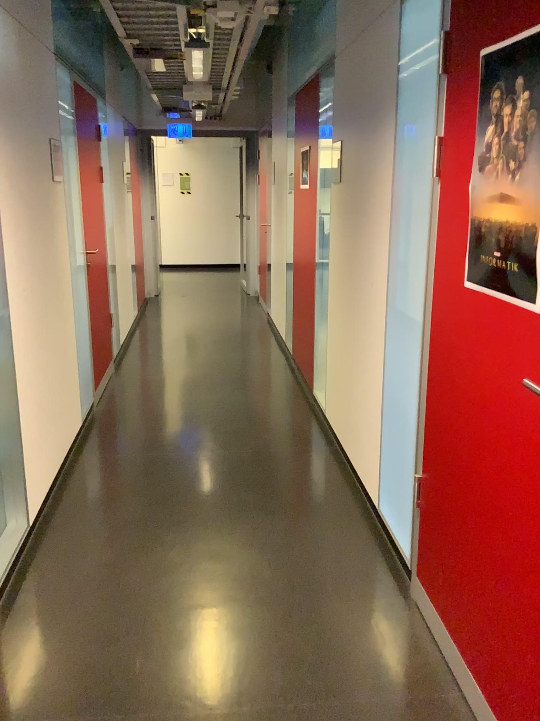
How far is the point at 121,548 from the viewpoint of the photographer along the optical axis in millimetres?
2762

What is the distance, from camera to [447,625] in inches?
82.8

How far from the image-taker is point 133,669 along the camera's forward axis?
6.81 ft

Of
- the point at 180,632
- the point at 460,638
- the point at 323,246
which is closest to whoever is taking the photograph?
the point at 460,638

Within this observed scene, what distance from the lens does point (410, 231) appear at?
2407 millimetres

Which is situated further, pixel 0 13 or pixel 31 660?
pixel 0 13

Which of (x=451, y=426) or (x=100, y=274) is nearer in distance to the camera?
(x=451, y=426)

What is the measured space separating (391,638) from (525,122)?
1.65 m

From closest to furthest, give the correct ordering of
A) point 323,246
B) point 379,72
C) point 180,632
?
point 180,632 → point 379,72 → point 323,246

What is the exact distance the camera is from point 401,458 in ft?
8.40

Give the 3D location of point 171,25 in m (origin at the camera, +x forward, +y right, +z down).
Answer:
(3.50, -0.53, -1.79)

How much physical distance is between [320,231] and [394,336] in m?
1.94

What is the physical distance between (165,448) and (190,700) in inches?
75.6

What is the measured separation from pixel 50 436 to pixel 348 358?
60.2 inches

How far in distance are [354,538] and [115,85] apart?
3.38 meters

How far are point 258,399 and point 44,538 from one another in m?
2.13

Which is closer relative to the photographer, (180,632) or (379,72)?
(180,632)

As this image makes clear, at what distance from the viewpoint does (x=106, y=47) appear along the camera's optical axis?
401cm

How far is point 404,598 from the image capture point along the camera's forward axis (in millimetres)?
2438

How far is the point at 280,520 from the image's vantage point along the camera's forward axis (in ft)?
9.91

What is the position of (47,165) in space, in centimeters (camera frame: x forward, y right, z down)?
(301, -103, -89)

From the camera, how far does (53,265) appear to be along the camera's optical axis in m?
3.22

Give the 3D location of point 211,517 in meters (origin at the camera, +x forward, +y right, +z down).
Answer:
(3.04, -0.27, 0.72)
